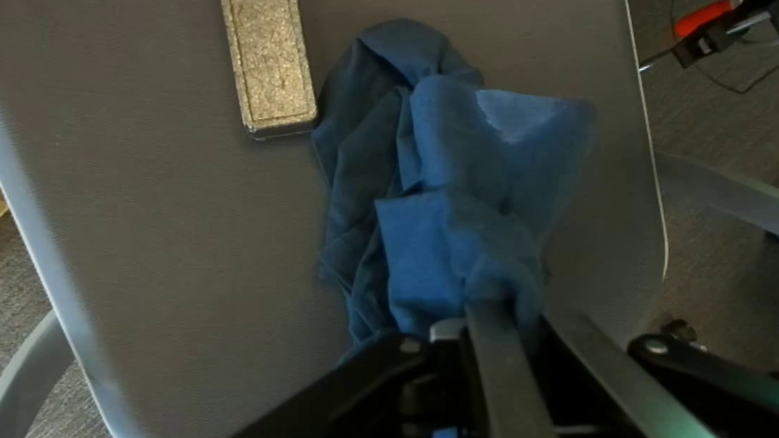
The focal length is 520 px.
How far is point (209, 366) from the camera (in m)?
0.37
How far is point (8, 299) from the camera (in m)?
1.11
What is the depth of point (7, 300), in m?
1.11
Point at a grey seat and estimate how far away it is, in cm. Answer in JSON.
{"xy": [181, 229], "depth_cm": 36.2}
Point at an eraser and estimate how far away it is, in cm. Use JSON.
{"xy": [270, 53], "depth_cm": 34.8}
